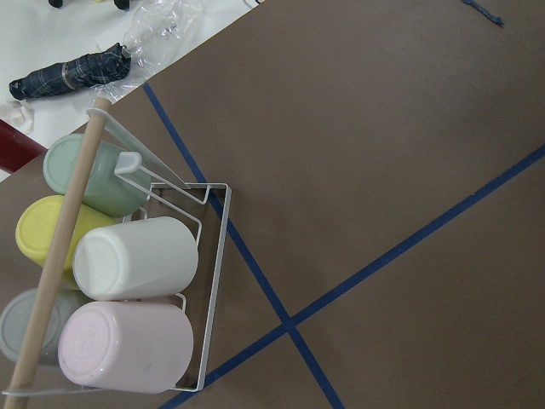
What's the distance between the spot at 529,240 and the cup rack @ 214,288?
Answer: 32.5 centimetres.
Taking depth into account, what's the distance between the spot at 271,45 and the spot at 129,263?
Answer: 37.1 centimetres.
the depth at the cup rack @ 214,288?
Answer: 44.2 centimetres.
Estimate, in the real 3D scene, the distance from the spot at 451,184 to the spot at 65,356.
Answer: 38.8 centimetres.
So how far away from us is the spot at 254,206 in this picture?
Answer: 46.6 centimetres.
